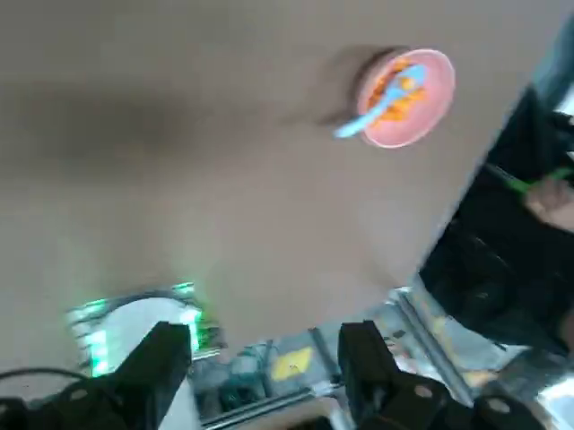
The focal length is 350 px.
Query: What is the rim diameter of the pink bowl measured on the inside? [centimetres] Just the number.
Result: 13
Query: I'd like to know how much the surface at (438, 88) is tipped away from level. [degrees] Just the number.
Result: 73
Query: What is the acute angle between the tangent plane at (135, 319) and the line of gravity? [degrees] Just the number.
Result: 12
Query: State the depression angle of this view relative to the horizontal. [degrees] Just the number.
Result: 43
